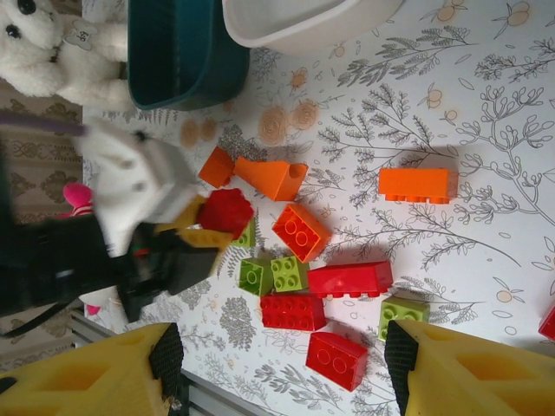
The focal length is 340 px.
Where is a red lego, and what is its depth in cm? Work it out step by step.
Pixel: (334, 355)
Edge pixels: (309, 347), (364, 372)
Apparent span = √((364 − 309)² + (372 − 347)²) = 60 px
Actual span ≈ 5.0 cm
Distance from the camera = focal length × actual span / apparent span = 340 × 5.0 / 60 = 28.3 cm
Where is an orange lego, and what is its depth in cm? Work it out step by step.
Pixel: (411, 185)
Edge pixels: (378, 185), (457, 185)
Apparent span = 457 − 378 = 79 px
Actual span ≈ 5.4 cm
Distance from the camera = focal length × actual span / apparent span = 340 × 5.4 / 79 = 23.2 cm
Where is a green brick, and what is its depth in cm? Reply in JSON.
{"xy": [395, 308], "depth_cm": 25.7}
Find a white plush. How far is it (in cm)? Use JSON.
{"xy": [55, 52], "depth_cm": 44.1}
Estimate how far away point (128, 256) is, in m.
0.228
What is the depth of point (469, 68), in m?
0.240
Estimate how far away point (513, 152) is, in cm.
22.4
